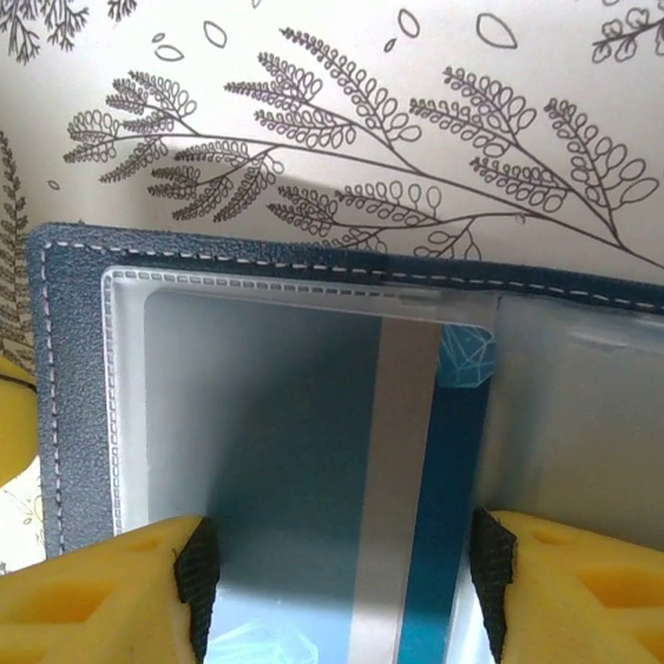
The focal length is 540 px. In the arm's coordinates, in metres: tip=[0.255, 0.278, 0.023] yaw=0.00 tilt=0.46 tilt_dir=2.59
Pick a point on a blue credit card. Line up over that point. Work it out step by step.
Blue credit card: at (352, 444)
Going straight down, the gripper lands at: (347, 537)
Error right in the picture ≈ 0.002 m
Error up in the picture ≈ 0.019 m
Picture right, in the arm's axes = (cos(yaw), sin(yaw)) = (cos(0.00), sin(0.00)) = (1.000, 0.000)
Picture up, in the arm's axes = (-sin(yaw), cos(yaw)) = (0.000, 1.000)
Move = error right * picture right + error up * picture up = 0.002 * (1.000, 0.000) + 0.019 * (0.000, 1.000) = (0.002, 0.019) m
New position = tip + move = (0.255, 0.278) + (0.002, 0.019) = (0.257, 0.297) m
Distance to move = sqrt(0.002^2 + 0.019^2) = 0.019 m
Lined up to begin with (within 0.02 m)? 0.019 < 0.02, so yes
